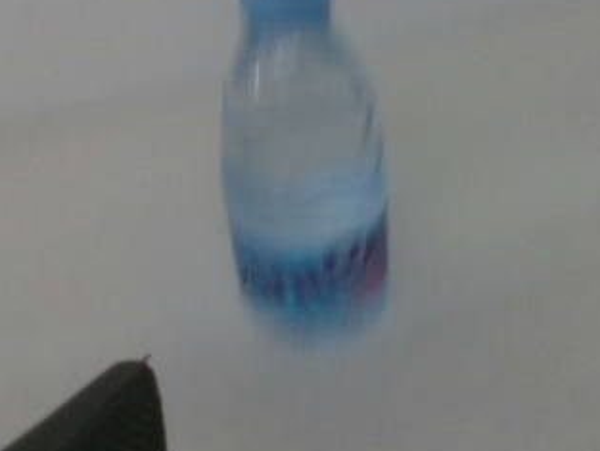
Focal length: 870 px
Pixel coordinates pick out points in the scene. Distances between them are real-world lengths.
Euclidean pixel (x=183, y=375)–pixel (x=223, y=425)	35 mm
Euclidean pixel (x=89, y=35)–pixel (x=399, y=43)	215 mm
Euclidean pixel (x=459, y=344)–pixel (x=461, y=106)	219 mm
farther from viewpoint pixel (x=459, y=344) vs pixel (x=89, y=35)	pixel (x=89, y=35)
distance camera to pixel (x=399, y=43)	612 mm
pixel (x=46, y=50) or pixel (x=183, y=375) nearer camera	pixel (x=183, y=375)
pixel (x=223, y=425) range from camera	364 mm
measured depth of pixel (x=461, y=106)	563 mm
